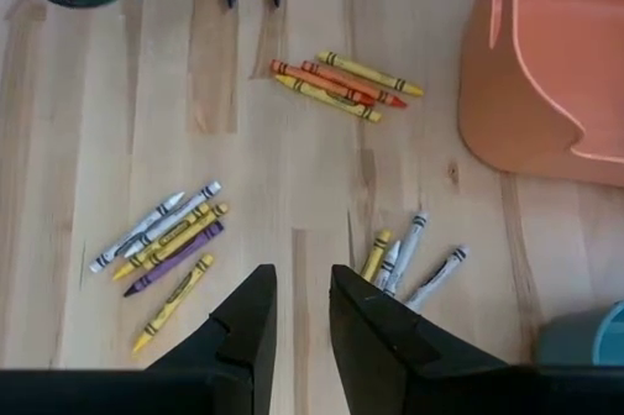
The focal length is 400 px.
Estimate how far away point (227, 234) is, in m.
0.315
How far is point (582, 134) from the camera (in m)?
0.209
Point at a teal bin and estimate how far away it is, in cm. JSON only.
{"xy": [615, 335], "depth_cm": 28.0}
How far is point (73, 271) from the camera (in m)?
0.315
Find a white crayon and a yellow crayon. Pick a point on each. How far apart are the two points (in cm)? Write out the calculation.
White crayon: pixel (105, 258), depth ≈ 31.1 cm
Yellow crayon: pixel (188, 284), depth ≈ 30.4 cm
Gap in the image plane ≈ 6.9 cm
Depth gap = 31.1 - 30.4 = 0.7 cm
Straight-line distance = sqrt(gap in the image plane^2 + depth gap^2) = sqrt(6.9^2 + 0.7^2) = 6.9 cm
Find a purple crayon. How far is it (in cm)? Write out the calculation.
Position in the image: (193, 246)
Edges: (125, 297), (221, 224)
Size in pixels = sqrt((221 - 125)^2 + (297 - 224)^2) = 121 px
Real size ≈ 9.2 cm
Depth = focal length * real size / size in pixels = 400 * 9.2 / 121 = 30.4 cm
